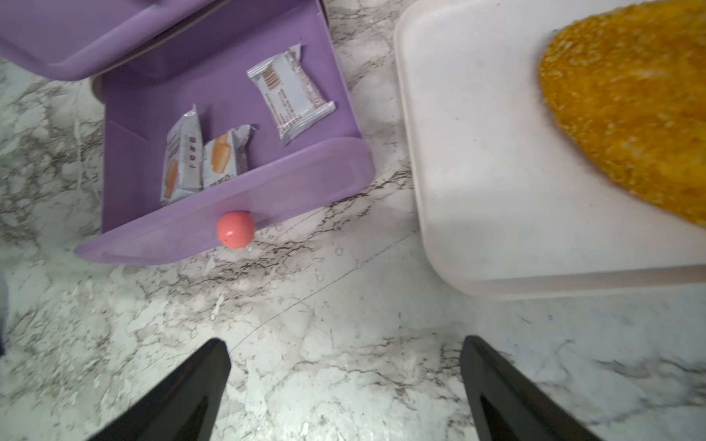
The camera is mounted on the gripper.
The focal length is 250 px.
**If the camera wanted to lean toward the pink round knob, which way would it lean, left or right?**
left

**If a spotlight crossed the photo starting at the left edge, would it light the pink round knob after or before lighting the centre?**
before

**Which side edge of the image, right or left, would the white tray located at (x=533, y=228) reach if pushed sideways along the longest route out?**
left

